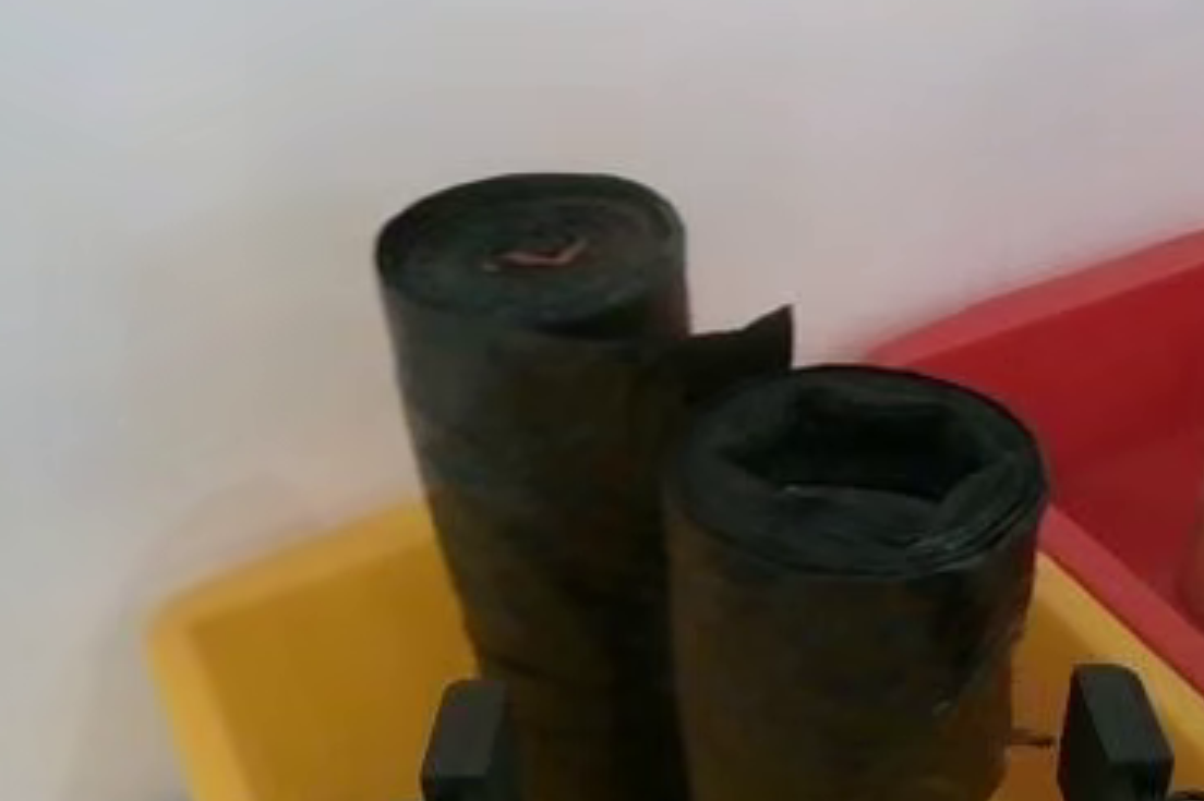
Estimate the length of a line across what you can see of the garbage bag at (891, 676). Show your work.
Real span ≈ 4.4 cm
Endpoints: (678, 676), (1009, 676)
Span in the image = 1009 - 678 = 331 px
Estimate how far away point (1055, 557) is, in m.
0.290
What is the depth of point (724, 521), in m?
0.153
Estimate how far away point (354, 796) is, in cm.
31.6
